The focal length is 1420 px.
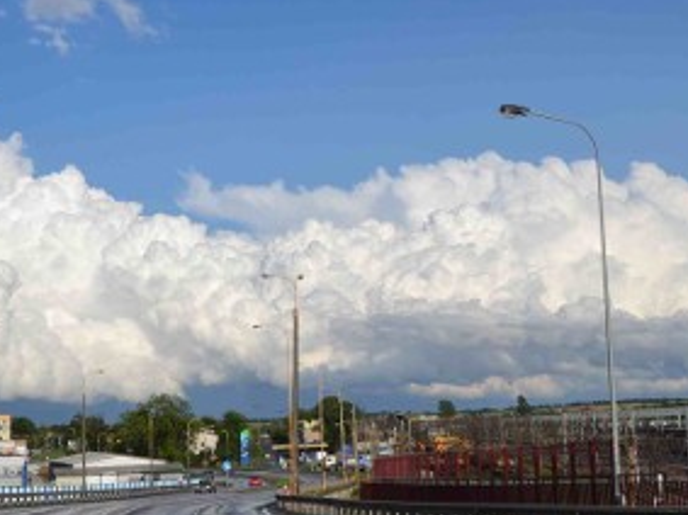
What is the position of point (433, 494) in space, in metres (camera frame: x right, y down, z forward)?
(3.51, 9.24, 55.28)

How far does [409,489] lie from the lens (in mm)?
59350

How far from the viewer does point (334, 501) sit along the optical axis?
56.9 m

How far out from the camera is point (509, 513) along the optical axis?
36.8 m

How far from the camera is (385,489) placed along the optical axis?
64.3 m

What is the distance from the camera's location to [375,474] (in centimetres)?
6851

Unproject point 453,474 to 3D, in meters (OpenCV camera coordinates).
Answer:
(4.30, 8.54, 55.62)

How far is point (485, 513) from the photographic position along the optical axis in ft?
126

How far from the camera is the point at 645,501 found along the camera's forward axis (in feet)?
130

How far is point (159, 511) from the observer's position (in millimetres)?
71146

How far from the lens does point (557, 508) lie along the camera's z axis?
112 feet

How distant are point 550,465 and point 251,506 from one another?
1585 inches

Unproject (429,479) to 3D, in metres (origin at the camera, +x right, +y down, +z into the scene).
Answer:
(3.54, 9.24, 58.91)
